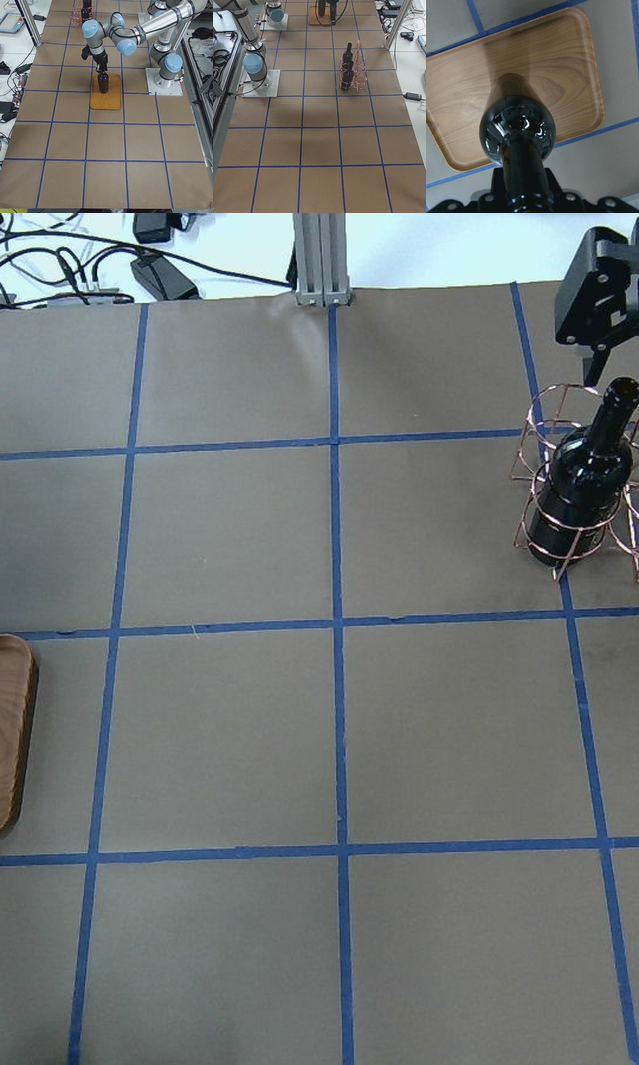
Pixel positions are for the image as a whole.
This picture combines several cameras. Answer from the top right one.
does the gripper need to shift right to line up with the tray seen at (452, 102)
No
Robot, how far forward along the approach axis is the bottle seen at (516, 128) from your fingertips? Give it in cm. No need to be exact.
2cm
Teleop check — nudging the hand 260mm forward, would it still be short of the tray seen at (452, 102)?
No
